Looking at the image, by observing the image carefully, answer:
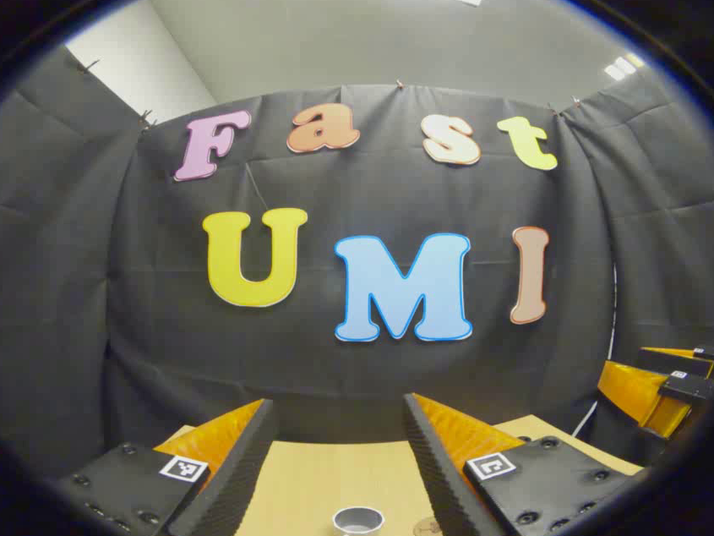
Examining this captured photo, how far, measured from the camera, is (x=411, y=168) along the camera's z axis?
0.80 metres

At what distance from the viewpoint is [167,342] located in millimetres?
709

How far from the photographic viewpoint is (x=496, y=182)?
0.80m

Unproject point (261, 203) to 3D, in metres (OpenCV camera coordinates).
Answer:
(-0.301, -0.236, 0.793)

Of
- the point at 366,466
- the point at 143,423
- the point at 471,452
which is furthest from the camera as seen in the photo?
the point at 143,423

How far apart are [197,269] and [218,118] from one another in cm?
74.3

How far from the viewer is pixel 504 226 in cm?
78.9

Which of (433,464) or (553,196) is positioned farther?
(553,196)

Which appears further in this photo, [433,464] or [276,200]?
[276,200]

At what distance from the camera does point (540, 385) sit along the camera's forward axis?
73.2 cm

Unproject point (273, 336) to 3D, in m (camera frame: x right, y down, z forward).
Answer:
(-0.242, 0.228, 0.731)

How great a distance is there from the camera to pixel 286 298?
74.6 centimetres

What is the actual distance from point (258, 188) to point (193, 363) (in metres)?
0.69

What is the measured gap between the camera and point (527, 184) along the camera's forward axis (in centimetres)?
81.2

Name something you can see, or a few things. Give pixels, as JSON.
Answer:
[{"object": "desktop", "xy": [307, 483]}, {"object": "coaster", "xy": [428, 529]}, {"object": "cup", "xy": [357, 523]}]

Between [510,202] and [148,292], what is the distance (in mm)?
1313

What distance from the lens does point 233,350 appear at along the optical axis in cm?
72.1

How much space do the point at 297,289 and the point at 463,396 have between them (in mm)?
650
